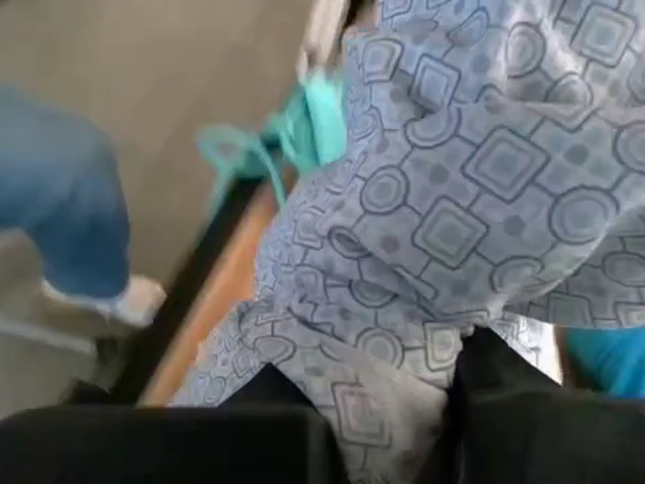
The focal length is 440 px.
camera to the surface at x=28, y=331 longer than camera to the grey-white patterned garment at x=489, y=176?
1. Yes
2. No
1. Yes
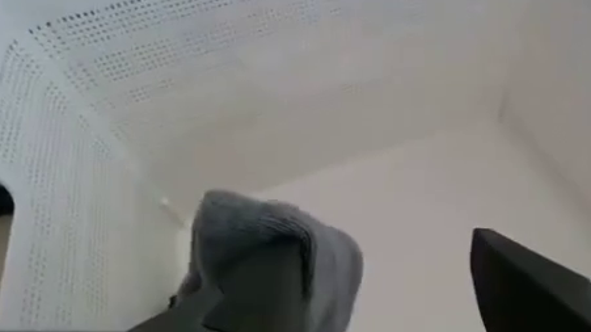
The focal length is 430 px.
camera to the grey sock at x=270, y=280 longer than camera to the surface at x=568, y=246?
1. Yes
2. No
2. No
